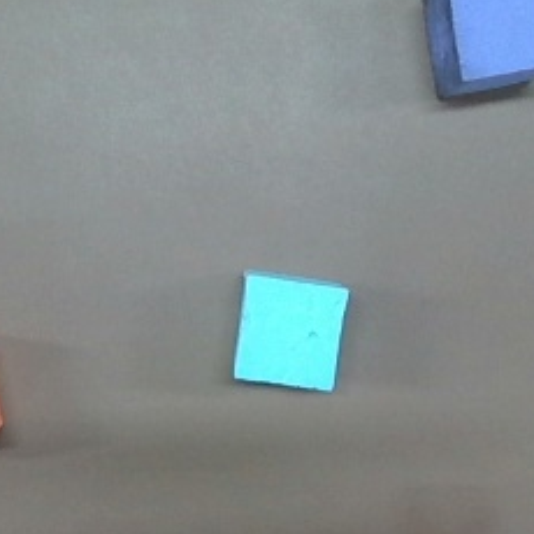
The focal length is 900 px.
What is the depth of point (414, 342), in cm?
57.1
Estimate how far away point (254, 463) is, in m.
0.59
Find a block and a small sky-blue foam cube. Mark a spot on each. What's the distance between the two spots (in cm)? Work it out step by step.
Block: pixel (495, 12), depth ≈ 47.7 cm
Small sky-blue foam cube: pixel (289, 342), depth ≈ 51.2 cm
Difference across the image ≈ 20.4 cm
Depth difference = 51.2 - 47.7 = 3.5 cm
Straight-line distance = sqrt(difference across the image^2 + depth difference^2) = sqrt(20.4^2 + 3.5^2) = 20.7 cm
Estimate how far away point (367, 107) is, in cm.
54.2
